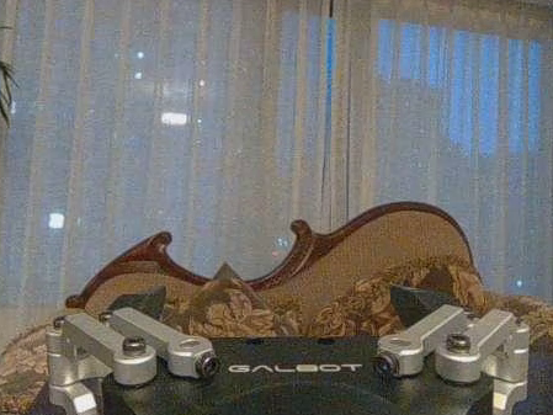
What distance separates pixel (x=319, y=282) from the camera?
Roughly 2.0 m from the viewpoint.
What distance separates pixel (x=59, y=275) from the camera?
The depth is 2.4 m.
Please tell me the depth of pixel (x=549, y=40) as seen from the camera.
The depth is 3.1 m.
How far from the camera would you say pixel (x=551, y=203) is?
3.1 m or so.
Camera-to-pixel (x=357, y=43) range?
It's 2.8 m away.
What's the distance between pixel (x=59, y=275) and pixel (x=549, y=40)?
Just about 3.3 m.
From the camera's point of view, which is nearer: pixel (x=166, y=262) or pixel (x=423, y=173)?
It's pixel (x=166, y=262).
